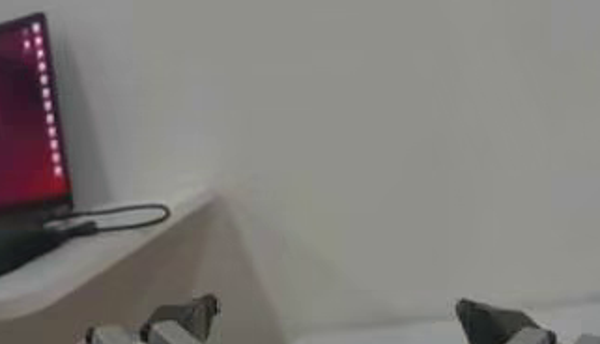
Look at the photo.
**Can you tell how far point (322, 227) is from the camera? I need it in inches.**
29.8

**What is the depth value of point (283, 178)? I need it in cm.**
76.6

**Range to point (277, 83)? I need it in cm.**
75.3

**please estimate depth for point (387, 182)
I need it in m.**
0.725

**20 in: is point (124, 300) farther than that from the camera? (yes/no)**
Yes.

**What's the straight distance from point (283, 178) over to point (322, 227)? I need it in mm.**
77

